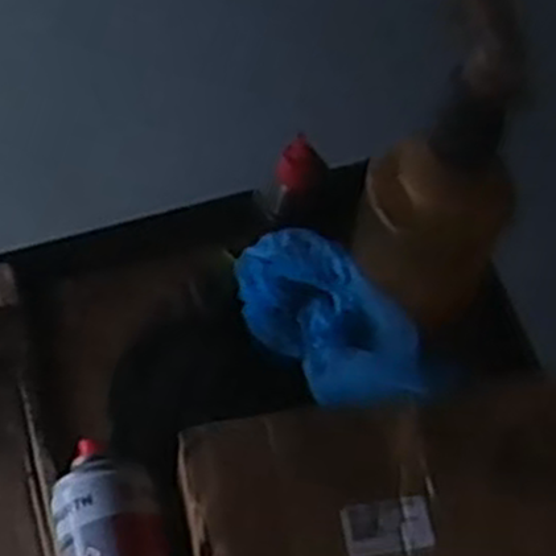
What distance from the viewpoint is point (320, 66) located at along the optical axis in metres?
1.59

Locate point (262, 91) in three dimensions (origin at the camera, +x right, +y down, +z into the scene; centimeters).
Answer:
(-2.6, -29.5, 165.1)

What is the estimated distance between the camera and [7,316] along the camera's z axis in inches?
27.59

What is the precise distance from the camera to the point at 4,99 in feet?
6.08

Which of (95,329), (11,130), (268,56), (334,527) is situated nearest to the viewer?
(334,527)

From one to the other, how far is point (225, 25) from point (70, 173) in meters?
0.38

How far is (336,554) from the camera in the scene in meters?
0.58

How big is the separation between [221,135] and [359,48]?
0.28 meters

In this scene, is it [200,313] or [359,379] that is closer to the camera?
[359,379]

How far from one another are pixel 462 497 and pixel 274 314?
0.17 m

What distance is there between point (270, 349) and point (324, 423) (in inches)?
3.52

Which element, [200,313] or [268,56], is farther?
[268,56]

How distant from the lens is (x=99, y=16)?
1.79m

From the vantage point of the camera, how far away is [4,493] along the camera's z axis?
0.66 metres

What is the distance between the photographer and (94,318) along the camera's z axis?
0.73 metres

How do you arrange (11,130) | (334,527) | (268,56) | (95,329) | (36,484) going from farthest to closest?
(11,130) > (268,56) > (95,329) > (36,484) > (334,527)

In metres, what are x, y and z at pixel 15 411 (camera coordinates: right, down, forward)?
(-0.177, 0.090, 0.683)

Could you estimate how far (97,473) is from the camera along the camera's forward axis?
606 mm

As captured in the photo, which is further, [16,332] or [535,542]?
[16,332]

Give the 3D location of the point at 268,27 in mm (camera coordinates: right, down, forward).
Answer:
(-15, -395, 1647)

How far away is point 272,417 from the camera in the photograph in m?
0.61

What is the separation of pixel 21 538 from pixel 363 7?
110.0cm

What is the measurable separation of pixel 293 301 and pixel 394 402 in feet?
0.38
